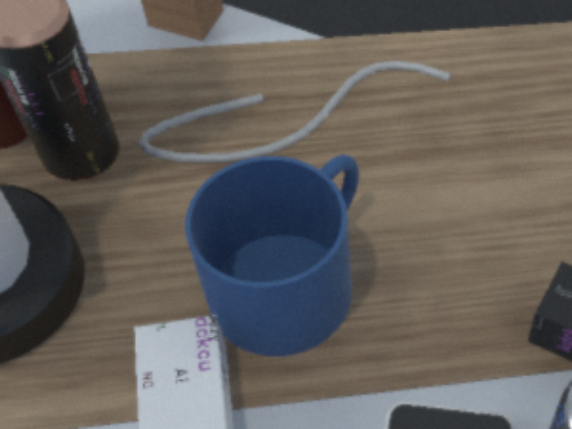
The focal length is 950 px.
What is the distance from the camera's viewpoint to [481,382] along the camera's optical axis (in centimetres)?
57.4

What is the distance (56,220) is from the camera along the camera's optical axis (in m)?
0.63

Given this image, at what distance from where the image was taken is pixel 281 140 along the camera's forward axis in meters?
0.69

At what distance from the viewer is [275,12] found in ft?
6.04

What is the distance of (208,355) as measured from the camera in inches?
21.99

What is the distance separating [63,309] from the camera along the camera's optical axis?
2.017 ft

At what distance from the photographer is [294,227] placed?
63.5 cm

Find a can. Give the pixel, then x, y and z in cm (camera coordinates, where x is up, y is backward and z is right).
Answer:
(48, 79), at (8.0, -60.7, -13.8)
